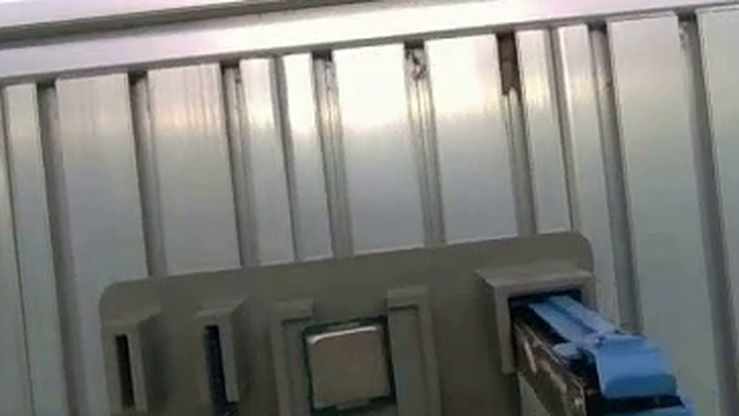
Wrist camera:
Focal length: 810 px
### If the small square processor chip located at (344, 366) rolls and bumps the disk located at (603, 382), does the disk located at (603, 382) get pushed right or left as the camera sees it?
Right

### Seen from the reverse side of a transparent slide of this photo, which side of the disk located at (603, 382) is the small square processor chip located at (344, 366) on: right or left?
Right

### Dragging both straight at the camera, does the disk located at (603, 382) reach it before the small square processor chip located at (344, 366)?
Yes

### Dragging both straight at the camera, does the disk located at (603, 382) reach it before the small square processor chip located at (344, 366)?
Yes

